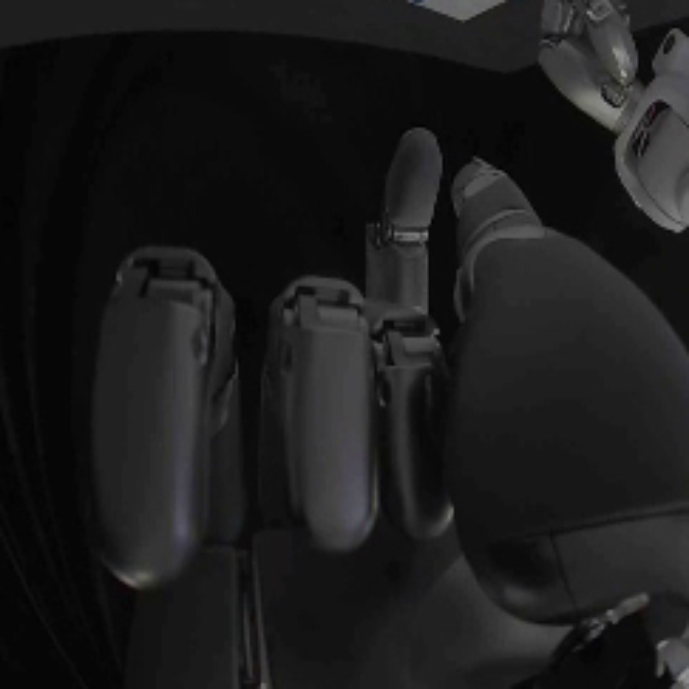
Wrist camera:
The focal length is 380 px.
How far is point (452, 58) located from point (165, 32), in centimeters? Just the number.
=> 49.1
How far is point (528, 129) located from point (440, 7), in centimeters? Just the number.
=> 54.4
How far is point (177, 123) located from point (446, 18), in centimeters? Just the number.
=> 35.4
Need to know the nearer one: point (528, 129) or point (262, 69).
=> point (262, 69)
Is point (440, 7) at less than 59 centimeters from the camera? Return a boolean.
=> True
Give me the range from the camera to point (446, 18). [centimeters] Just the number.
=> 41.3
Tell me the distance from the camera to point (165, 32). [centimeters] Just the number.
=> 30.6
